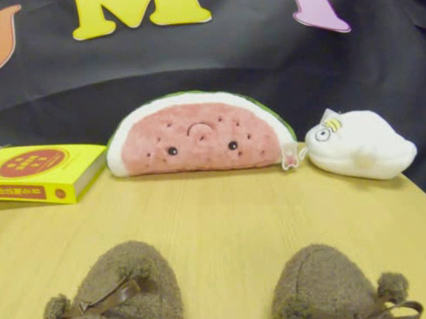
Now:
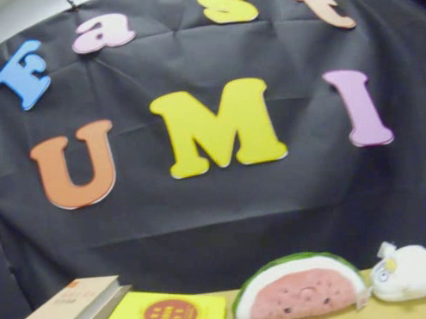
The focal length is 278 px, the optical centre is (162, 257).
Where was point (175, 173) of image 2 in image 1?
[77, 35]
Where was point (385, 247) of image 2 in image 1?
[328, 113]
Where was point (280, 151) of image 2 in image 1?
[203, 16]
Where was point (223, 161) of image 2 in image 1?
[133, 22]
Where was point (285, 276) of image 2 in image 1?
[171, 107]
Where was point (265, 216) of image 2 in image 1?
[175, 73]
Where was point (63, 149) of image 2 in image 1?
out of view
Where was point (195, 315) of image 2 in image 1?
[58, 162]
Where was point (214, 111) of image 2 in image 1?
out of view
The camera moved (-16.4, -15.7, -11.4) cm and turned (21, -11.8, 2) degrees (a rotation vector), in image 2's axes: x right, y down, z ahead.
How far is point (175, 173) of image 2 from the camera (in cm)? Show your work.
Match in image 1: (77, 35)
Lens distortion: too large to triangulate
Depth ~ 80.7 cm
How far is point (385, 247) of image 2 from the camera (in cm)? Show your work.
Match in image 1: (328, 113)
Lens distortion: too large to triangulate
Depth ~ 53.2 cm
